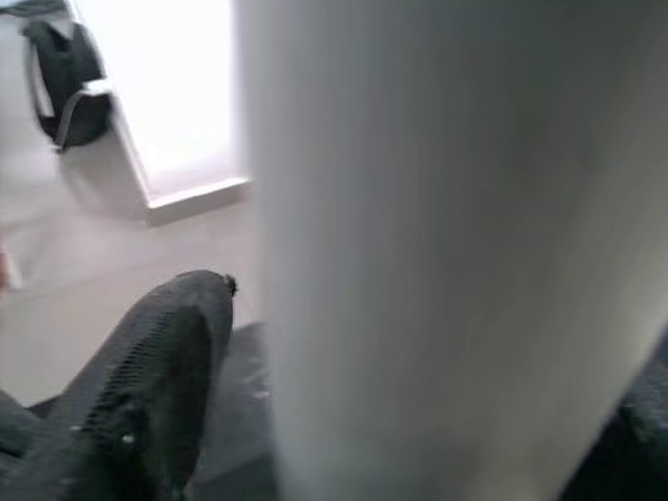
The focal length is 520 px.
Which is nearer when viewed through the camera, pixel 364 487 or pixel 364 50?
pixel 364 50

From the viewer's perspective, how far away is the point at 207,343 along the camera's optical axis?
81mm

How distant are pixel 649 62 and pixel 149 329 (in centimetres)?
6.4

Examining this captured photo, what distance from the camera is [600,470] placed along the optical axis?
67 millimetres

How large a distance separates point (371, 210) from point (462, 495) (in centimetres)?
3.8

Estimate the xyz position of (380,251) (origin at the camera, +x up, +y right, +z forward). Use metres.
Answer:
(0.000, 0.005, 0.050)

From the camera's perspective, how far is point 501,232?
4.7 centimetres

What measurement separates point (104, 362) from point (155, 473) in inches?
0.59

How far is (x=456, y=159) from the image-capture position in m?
0.044

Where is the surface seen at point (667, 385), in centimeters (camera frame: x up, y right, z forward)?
(-1.6, 4.1, 6.6)

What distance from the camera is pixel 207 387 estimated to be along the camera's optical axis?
82 mm

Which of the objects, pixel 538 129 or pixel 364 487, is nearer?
pixel 538 129

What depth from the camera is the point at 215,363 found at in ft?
0.280

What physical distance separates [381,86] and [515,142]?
0.039 feet

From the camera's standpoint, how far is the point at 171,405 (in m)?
0.069

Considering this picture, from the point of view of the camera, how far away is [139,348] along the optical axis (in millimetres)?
69

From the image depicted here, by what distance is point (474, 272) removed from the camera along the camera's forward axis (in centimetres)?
5.0

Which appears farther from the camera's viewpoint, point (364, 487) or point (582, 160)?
point (364, 487)

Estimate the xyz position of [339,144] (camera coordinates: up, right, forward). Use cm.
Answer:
(0.9, 0.1, 4.6)

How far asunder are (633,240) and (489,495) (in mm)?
35
